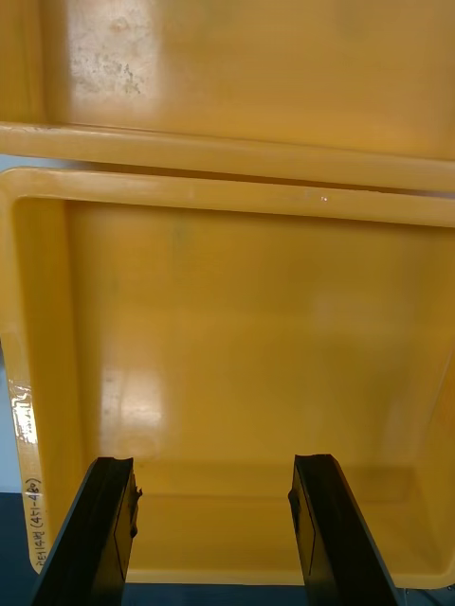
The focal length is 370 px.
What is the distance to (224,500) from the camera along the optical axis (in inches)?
13.58

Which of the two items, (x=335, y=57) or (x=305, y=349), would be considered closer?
(x=335, y=57)

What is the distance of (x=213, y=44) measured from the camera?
223mm

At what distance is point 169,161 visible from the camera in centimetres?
18.5

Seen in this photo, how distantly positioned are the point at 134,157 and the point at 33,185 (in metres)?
0.054

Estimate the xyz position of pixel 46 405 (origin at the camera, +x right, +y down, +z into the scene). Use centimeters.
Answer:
(-11.5, 7.5, 24.9)

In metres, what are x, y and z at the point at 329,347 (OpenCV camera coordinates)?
(0.088, 0.043, 0.295)

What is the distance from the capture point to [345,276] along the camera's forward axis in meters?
0.275

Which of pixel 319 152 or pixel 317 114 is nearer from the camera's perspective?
pixel 319 152

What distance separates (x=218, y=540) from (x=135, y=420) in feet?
0.414

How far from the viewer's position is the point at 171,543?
31.2cm

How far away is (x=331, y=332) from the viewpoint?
291 mm

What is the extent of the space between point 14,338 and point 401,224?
0.265 meters

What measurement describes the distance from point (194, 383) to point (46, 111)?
21.9 centimetres

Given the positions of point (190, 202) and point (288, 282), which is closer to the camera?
point (190, 202)

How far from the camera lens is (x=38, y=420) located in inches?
9.41

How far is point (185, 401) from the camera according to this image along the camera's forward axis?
1.012 ft

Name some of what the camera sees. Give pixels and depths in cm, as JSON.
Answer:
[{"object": "yellow bin", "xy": [246, 311], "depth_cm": 28.2}]
